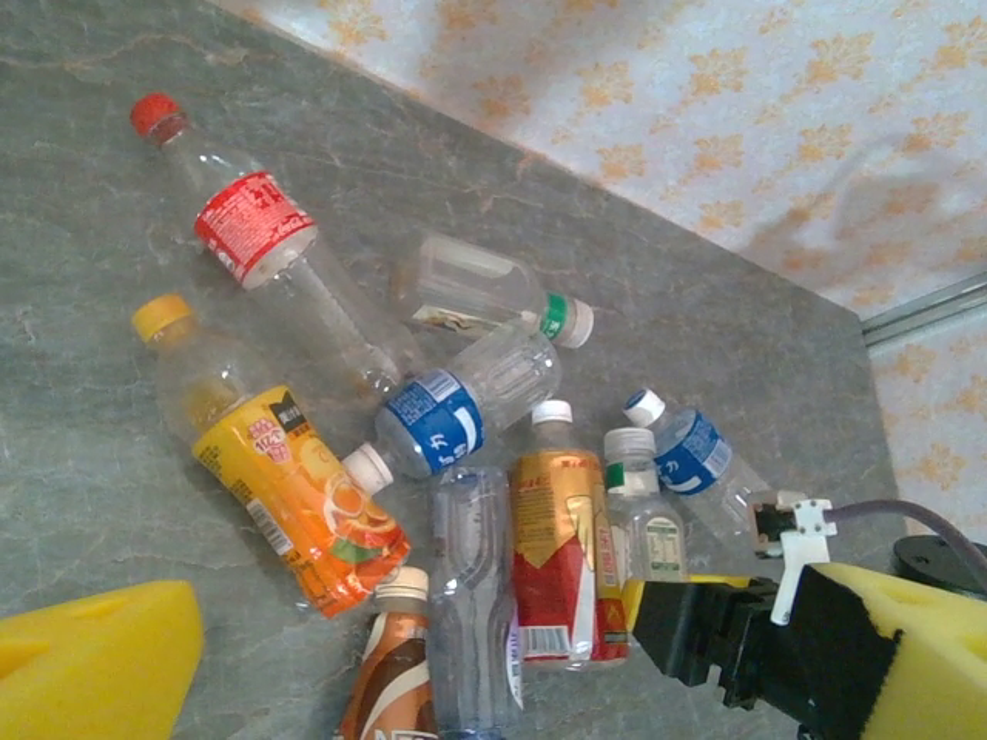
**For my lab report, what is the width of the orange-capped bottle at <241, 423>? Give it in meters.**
My estimate is 0.057 m.

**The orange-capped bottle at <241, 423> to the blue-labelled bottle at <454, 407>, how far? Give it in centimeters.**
Roughly 12.8 cm in a straight line.

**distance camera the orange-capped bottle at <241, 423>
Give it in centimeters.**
32.3 cm from the camera.

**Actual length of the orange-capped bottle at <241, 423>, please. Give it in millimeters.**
I make the orange-capped bottle at <241, 423> about 200 mm.

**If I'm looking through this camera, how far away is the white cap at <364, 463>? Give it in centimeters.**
38.1 cm, roughly.

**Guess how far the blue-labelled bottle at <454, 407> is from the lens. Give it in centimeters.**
It's 38.7 cm away.

